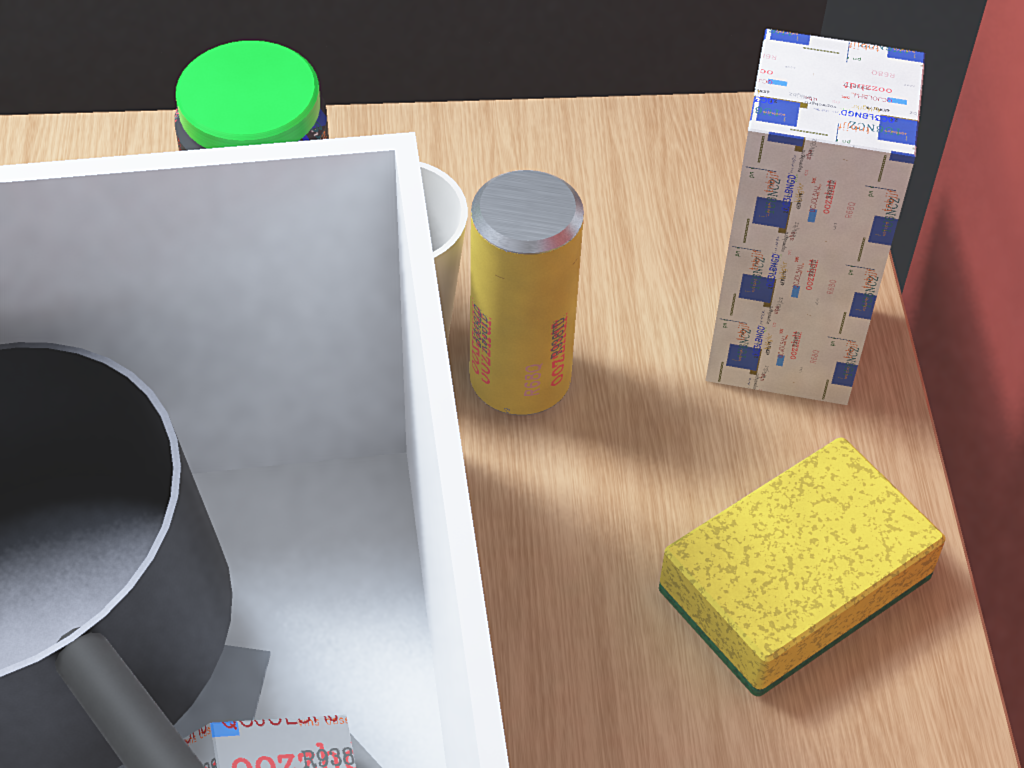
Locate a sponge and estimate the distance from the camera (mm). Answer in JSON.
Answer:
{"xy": [799, 565], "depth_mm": 876}

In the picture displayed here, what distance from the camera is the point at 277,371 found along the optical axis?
0.884 meters

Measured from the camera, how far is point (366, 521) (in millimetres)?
925

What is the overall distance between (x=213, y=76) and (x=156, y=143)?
0.188m

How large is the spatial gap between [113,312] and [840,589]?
1.163 feet

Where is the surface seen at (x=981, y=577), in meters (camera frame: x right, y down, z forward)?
(0.287, 0.118, 1.146)

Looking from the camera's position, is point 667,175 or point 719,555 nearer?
point 719,555

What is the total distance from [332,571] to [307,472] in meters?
0.060

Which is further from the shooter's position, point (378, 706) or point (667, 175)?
point (667, 175)

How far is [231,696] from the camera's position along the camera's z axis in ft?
2.828

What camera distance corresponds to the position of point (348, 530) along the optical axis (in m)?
0.921

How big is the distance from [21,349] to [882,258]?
0.397 m

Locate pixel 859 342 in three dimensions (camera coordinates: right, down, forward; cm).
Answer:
(17.4, -2.1, 93.7)

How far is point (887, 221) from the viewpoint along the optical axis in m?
0.867

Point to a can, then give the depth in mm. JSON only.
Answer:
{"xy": [524, 290], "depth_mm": 886}

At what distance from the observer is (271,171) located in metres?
0.779

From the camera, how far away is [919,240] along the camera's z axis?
125.2 cm

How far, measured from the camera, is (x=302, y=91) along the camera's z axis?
2.953 ft

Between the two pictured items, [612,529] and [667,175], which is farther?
[667,175]
